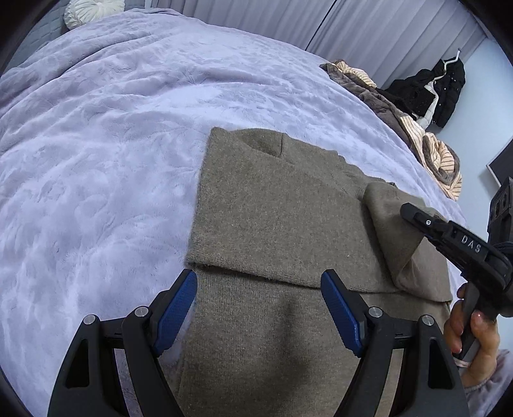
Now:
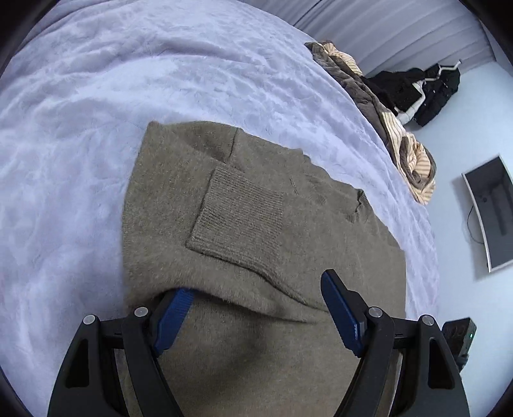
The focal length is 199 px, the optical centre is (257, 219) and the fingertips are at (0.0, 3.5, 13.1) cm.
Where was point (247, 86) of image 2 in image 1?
[282, 104]
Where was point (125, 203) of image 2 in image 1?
[199, 184]
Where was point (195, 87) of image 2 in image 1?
[241, 105]
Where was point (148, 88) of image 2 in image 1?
[202, 106]
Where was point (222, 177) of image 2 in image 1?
[278, 167]
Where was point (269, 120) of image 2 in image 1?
[306, 129]
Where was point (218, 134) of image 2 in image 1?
[269, 137]
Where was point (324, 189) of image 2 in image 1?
[360, 182]
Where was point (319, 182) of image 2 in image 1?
[355, 176]
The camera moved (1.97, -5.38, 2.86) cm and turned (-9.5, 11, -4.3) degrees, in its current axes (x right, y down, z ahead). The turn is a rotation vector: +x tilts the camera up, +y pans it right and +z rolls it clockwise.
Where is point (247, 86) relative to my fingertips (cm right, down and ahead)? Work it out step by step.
In image 1: (282, 104)
Lens distortion: too large to triangulate
Depth by eye: about 24.6 cm
Right of the camera: about -1.6 cm
Down from the camera: about -19.6 cm
Offset = (right, down, depth) - fingertips = (-1.6, -19.6, 24.6) - (0.0, 3.5, 13.1) = (-1.6, -23.1, 11.5) cm
Is that point where the fingertips would close? no
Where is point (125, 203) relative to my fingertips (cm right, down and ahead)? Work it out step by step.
In image 1: (199, 184)
Lens distortion: large, but it has little effect on this depth
Without the rotation = (199, 184) rotated by (9.5, -11, 4.3) degrees = (155, 138)
Parallax in y = 138 - 203 = -65 px
Pixels from centre = 138 - 219 = -81 px
Depth = (focal length * move down - pixels from centre * move ahead) / parallax = (199 * (-5.38) - (-81) * 2.86) / (-65) = (-1070.62 - (-231.66)) / (-65) = -838.96 / (-65) = 12.9 cm
Right of the camera: about -10.3 cm
Down from the camera: about -1.3 cm
Offset = (right, down, depth) - fingertips = (-10.3, -1.3, 12.9) - (0.0, 3.5, 13.1) = (-10.3, -4.8, -0.2) cm
Is that point where the fingertips would close? no
